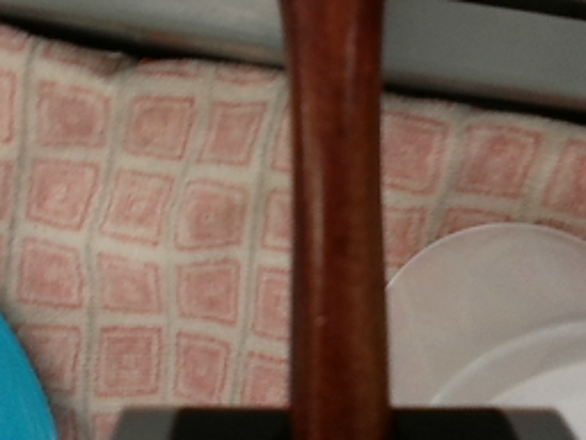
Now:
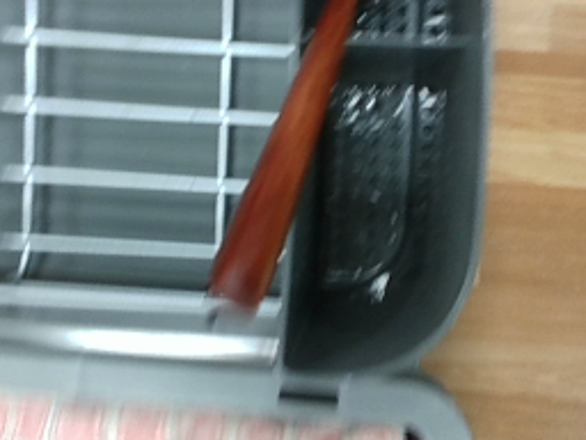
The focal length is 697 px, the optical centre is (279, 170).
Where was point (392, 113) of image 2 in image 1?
out of view
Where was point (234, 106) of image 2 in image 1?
out of view
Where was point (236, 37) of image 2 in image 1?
out of view
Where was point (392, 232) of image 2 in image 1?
out of view
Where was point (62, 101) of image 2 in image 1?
out of view
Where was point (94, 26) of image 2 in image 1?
out of view
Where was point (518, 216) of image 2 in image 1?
out of view
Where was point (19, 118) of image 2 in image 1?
out of view
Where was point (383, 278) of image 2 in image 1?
out of view
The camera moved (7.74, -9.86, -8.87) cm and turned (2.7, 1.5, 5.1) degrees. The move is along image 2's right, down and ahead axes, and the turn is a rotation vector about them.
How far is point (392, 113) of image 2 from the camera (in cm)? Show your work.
Same point in image 1: out of view, so can't triangulate
Estimated depth ≈ 29.8 cm
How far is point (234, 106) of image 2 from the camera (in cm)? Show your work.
Same point in image 1: out of view, so can't triangulate
Estimated depth ≈ 31.4 cm
